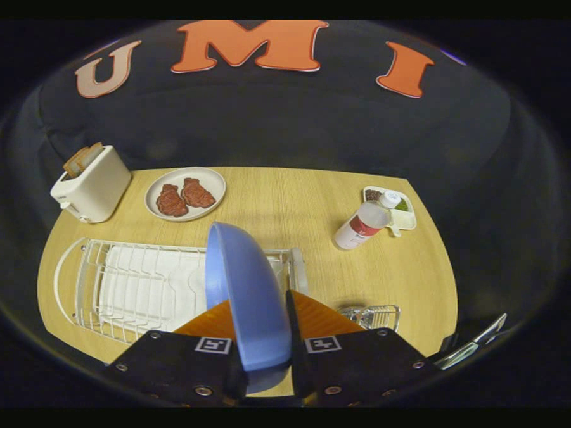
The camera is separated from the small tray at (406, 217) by 468 mm.
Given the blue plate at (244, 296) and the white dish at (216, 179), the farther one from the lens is the white dish.
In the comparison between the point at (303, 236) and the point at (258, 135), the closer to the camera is the point at (303, 236).
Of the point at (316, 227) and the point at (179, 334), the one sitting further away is the point at (316, 227).
